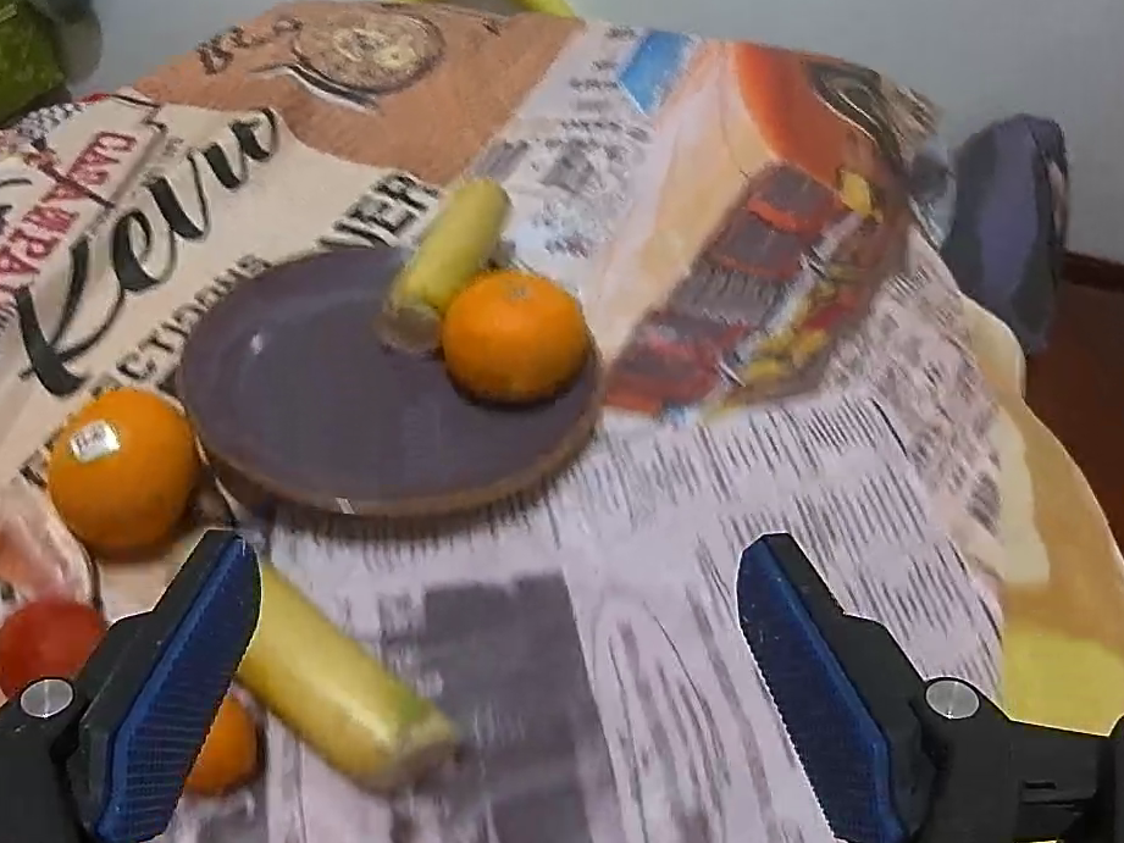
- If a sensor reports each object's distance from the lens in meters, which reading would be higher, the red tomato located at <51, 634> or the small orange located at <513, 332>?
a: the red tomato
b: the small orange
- b: the small orange
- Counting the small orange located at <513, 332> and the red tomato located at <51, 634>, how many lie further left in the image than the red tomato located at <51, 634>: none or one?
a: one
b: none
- b: none
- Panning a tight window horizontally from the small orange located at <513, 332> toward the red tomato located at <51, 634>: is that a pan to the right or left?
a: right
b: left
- b: left
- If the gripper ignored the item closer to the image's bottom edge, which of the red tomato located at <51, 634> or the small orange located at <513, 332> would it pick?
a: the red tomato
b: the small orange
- b: the small orange
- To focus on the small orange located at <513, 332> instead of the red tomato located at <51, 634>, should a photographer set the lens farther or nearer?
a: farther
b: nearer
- a: farther
